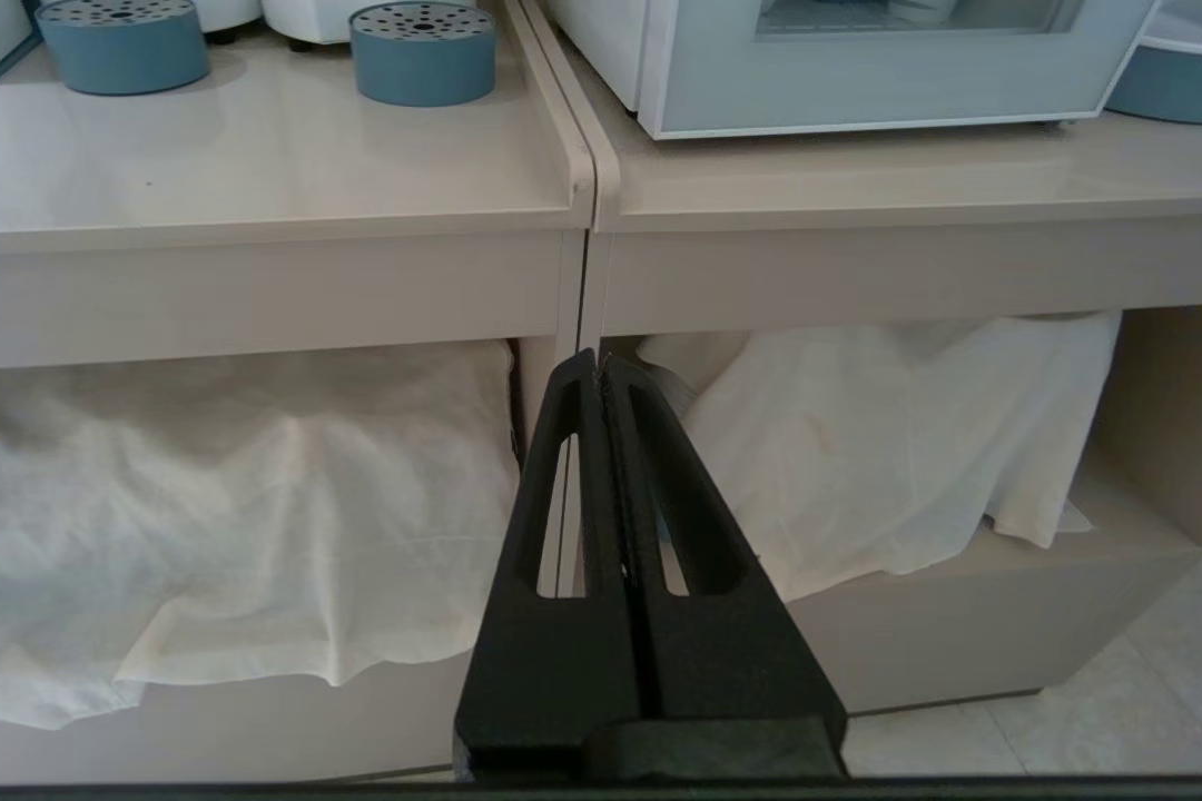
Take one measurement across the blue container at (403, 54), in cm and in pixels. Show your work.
Physical size ≈ 11.2 cm
Endpoints: (353, 54), (494, 54)
Apparent size = 494 − 353 = 141 px
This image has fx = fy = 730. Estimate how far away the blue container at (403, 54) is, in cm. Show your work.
Depth = focal length × physical size / apparent size = 730 × 11.2 / 141 = 58.0 cm
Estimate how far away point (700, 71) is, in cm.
48.8
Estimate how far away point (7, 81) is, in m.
0.591
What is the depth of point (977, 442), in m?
0.785
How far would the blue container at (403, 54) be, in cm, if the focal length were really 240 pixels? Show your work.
Depth = focal length × physical size / apparent size = 240 × 11.2 / 141 = 19.1 cm
